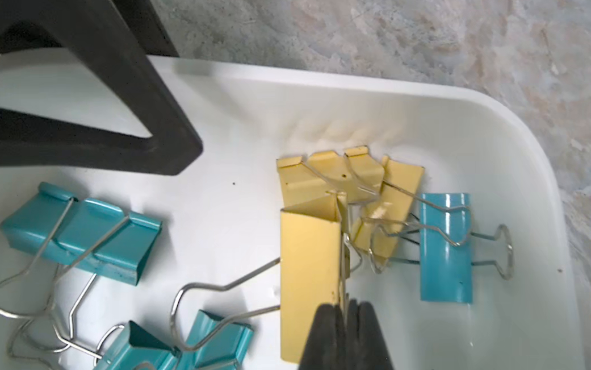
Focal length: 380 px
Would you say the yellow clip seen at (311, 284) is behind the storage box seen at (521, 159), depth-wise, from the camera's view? no
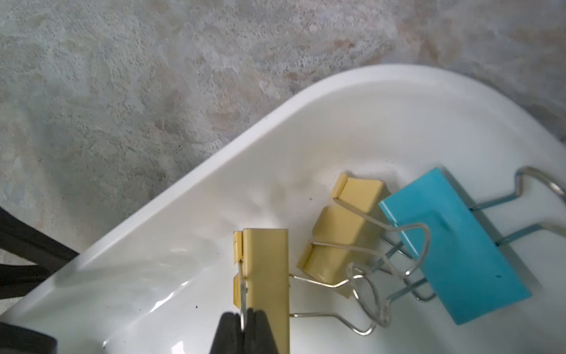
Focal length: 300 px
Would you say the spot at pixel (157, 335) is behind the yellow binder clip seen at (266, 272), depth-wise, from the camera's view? yes
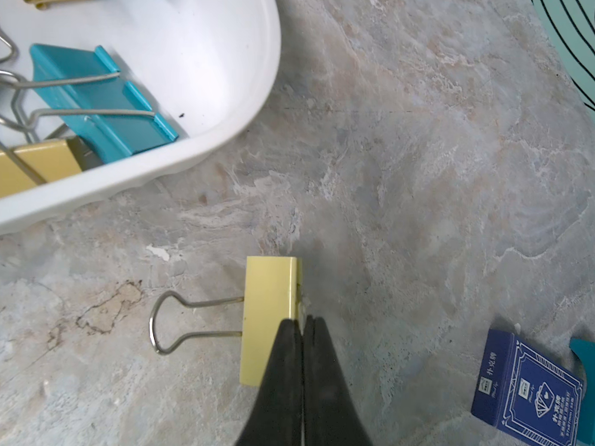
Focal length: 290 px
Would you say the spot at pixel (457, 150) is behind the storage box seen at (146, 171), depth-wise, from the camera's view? yes
